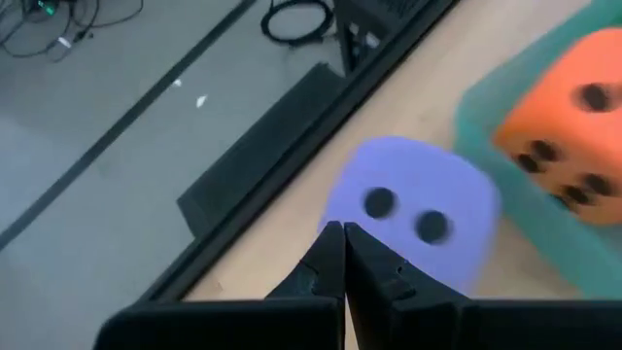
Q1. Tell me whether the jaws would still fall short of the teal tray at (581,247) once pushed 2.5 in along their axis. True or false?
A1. false

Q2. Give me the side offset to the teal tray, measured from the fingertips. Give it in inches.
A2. right 5.2 in

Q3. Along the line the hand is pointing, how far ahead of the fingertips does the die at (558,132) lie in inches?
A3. 2.5 in

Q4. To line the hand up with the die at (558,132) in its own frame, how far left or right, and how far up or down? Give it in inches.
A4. right 4.6 in, up 0.9 in

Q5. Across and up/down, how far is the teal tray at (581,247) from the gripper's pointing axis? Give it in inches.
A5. right 5.2 in, down 1.4 in

